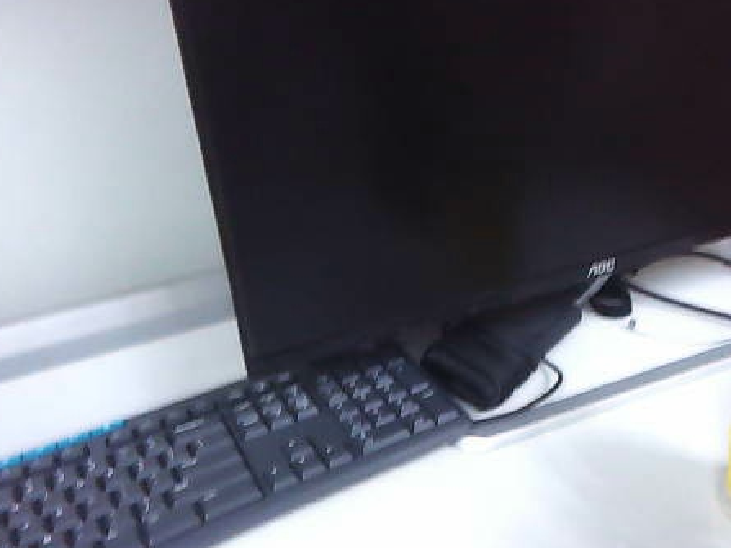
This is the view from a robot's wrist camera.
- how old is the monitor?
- can't tell from a photo
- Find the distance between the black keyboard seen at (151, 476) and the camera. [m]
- 0.487 metres.
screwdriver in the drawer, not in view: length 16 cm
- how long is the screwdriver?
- 16 cm
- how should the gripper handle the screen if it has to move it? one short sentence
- Hold it by the frame or stand and don't press on the panel.
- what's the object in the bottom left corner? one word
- keyboard
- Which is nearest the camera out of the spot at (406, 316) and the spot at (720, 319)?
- The spot at (406, 316).
